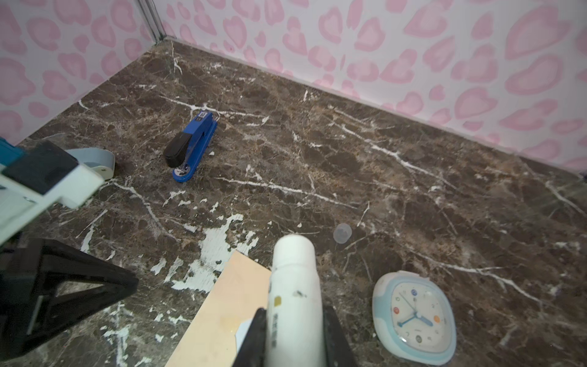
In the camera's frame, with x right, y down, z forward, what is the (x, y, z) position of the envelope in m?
-0.099, 0.169, 0.293
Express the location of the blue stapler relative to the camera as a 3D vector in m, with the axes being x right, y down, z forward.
-0.190, -0.065, 0.391
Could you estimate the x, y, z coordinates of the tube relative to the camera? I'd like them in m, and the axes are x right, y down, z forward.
0.001, 0.039, 0.090
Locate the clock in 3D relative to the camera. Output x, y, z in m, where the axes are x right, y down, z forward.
0.165, 0.165, 0.274
